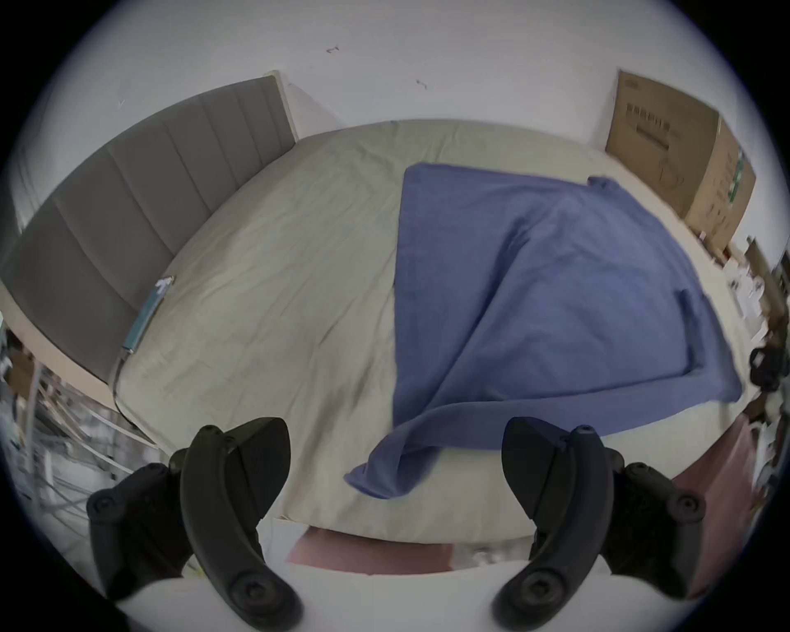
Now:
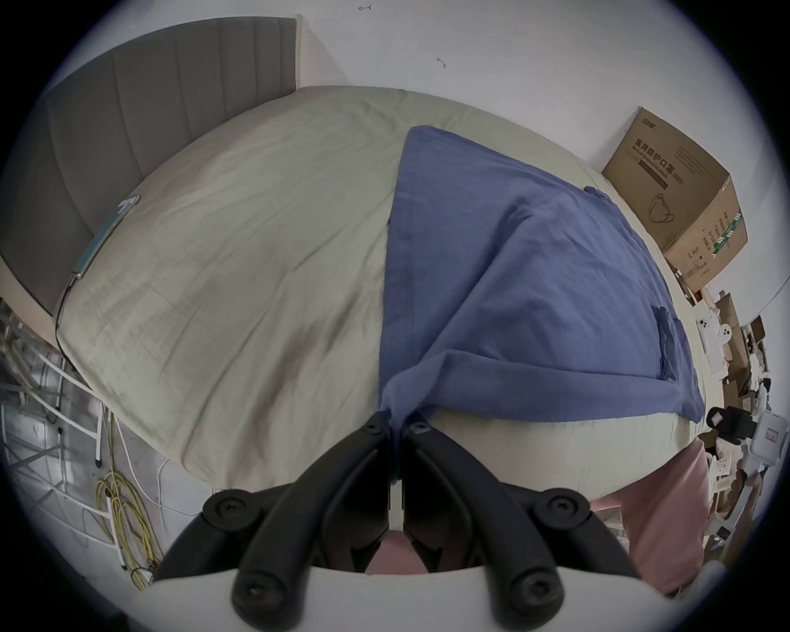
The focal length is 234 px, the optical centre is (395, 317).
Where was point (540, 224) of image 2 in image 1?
[539, 246]
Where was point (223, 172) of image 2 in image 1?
[246, 250]
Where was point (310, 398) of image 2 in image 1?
[344, 445]
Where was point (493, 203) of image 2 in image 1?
[492, 235]
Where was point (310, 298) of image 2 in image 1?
[335, 366]
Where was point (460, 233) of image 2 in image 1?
[460, 278]
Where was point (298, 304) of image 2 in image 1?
[327, 372]
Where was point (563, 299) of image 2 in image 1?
[569, 321]
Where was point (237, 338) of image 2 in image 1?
[283, 403]
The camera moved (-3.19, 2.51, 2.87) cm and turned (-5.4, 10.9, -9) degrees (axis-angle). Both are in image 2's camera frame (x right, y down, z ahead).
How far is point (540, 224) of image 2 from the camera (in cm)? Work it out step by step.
In image 1: (539, 246)
Lens distortion: too large to triangulate
Estimated depth: about 22.9 cm
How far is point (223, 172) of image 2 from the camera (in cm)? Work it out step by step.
In image 1: (246, 250)
Lens distortion: too large to triangulate
Estimated depth: about 22.0 cm
